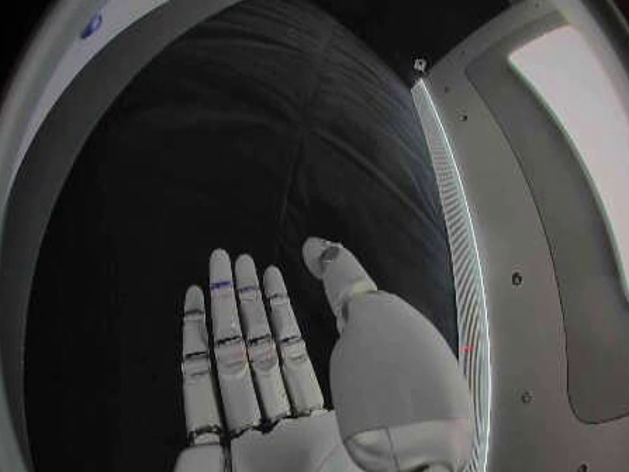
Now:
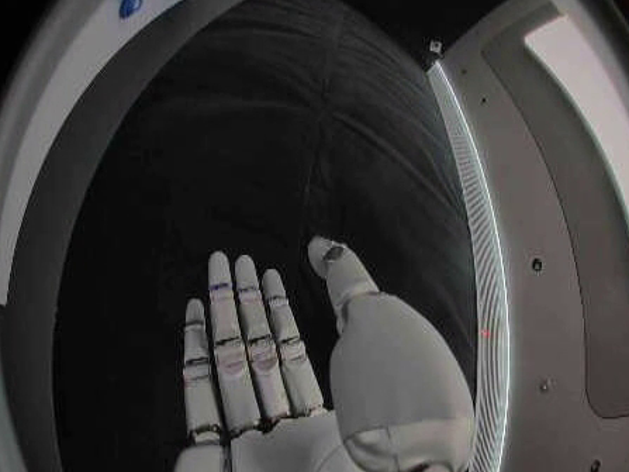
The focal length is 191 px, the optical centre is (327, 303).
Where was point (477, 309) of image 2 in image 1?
[457, 324]
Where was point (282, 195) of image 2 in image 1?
[257, 212]
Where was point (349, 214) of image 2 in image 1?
[327, 233]
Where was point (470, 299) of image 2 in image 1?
[450, 314]
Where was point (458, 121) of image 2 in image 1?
[439, 139]
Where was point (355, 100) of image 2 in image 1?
[337, 116]
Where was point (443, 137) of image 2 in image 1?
[425, 154]
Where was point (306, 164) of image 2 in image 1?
[283, 180]
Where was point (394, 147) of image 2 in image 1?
[375, 164]
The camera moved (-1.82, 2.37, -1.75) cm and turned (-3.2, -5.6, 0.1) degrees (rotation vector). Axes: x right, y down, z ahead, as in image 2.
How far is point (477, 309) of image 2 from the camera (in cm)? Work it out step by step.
In image 1: (457, 324)
Lens distortion: too large to triangulate
Depth ≈ 126.8 cm
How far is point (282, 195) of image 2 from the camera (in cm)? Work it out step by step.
In image 1: (257, 212)
Lens distortion: too large to triangulate
Depth ≈ 58.0 cm
